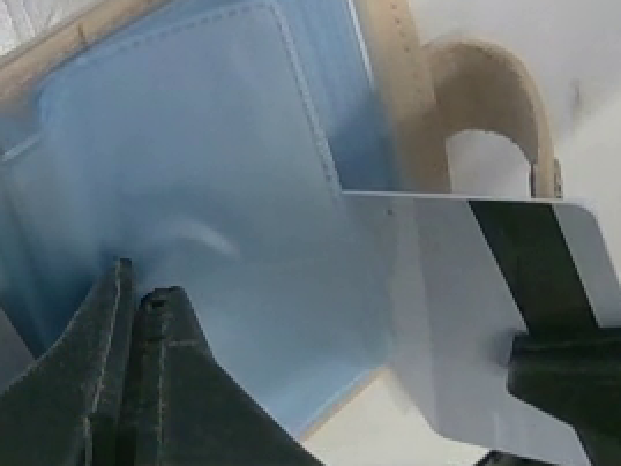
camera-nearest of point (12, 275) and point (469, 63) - point (12, 275)
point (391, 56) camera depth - 16.9 centimeters
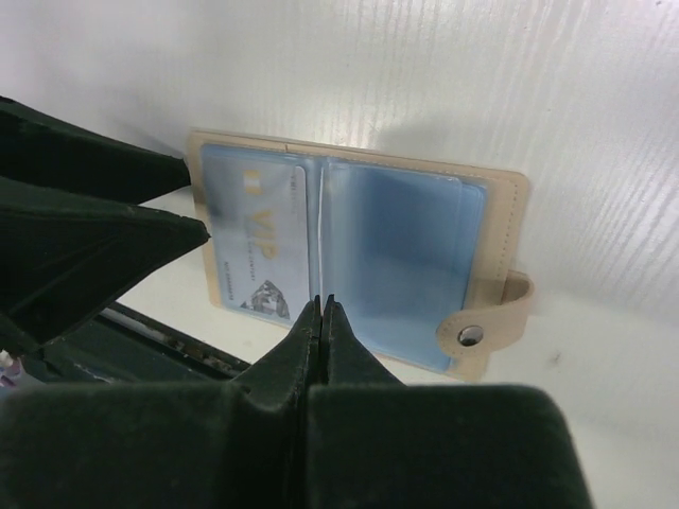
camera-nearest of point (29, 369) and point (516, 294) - point (516, 294)
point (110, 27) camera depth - 20.1 centimeters
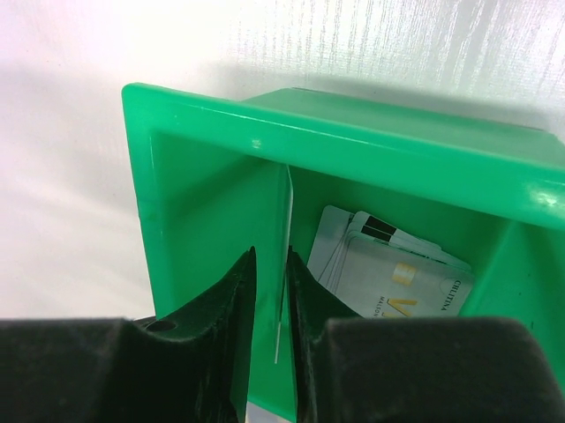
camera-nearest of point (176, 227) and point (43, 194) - point (176, 227)
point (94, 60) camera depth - 18.5 centimeters
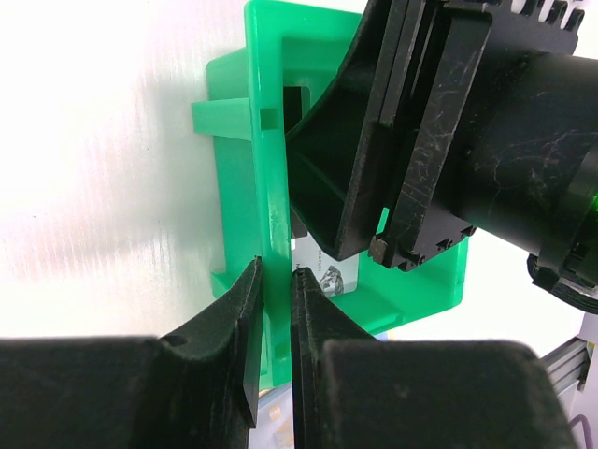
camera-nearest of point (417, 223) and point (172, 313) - point (417, 223)
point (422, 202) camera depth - 10.8 centimeters
